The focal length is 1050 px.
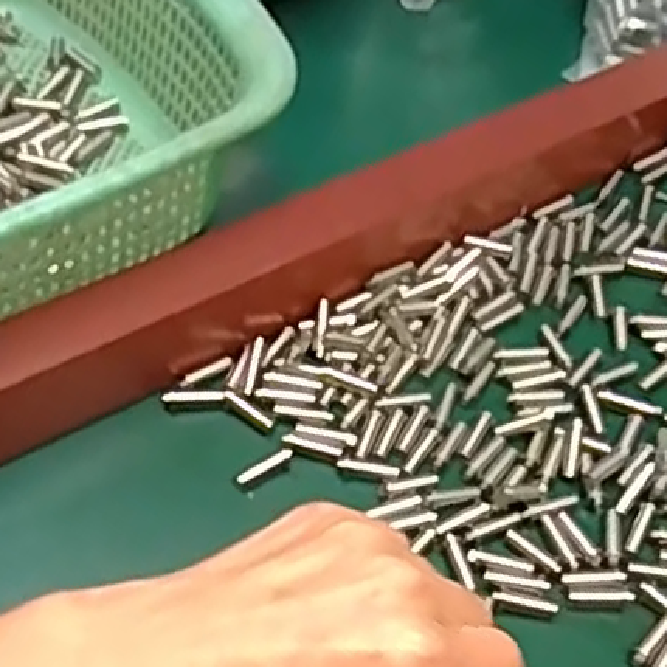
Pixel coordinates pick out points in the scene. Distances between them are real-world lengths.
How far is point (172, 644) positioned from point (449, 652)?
0.068 meters

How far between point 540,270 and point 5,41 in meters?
0.250

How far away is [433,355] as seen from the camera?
38.9 cm

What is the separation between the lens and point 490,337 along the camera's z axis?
39.8 cm

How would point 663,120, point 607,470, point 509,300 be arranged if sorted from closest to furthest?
1. point 607,470
2. point 509,300
3. point 663,120

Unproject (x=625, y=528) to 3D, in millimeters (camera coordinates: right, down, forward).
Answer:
(98, 65, 349)

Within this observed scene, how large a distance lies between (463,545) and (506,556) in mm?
15

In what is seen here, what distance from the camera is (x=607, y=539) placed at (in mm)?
345

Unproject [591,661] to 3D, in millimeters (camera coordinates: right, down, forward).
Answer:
(81, 103, 320)

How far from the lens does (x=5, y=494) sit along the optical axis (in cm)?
34.6

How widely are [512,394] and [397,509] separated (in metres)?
0.066

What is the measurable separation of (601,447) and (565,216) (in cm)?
11.4

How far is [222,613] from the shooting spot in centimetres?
25.8

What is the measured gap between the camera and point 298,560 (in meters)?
0.267

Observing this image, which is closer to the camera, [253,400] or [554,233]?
[253,400]

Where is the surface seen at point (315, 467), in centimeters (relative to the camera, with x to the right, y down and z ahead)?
(-0.6, 4.6, 36.0)

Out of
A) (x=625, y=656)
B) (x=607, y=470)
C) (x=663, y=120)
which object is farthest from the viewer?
(x=663, y=120)

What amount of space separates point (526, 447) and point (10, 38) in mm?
286

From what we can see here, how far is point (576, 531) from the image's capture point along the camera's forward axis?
345 millimetres

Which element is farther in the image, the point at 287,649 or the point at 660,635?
the point at 660,635

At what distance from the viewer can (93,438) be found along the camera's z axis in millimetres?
362

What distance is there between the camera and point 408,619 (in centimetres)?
25.0

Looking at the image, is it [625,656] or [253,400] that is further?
[253,400]
